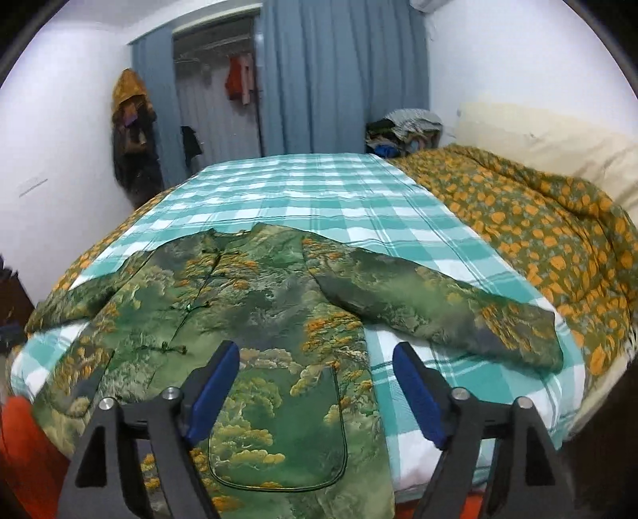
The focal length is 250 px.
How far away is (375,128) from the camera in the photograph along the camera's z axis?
2.02m

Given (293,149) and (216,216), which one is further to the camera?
(293,149)

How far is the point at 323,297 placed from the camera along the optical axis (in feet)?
1.24

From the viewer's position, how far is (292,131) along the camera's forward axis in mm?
2125

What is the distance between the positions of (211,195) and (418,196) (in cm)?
86.1

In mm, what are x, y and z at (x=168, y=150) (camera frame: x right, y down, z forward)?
(-1620, -1381, 2077)

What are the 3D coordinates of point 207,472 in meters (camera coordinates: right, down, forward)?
(-0.104, 0.188, 0.162)

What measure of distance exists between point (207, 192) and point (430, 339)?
108.5 cm

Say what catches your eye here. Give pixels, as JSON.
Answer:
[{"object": "orange-flowered green quilt", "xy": [550, 223]}, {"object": "cream headboard", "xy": [538, 135]}]

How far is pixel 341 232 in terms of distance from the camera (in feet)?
2.07

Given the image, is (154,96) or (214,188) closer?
(214,188)

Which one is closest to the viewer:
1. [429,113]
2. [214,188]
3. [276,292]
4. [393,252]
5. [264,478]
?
[264,478]

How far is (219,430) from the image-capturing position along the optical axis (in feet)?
0.67

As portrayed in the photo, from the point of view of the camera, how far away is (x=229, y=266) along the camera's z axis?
1.544ft

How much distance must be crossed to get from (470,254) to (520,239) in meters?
0.20

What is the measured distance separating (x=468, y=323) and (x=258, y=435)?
306mm

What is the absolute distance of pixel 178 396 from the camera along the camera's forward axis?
6.8cm

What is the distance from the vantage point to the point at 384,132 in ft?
6.56
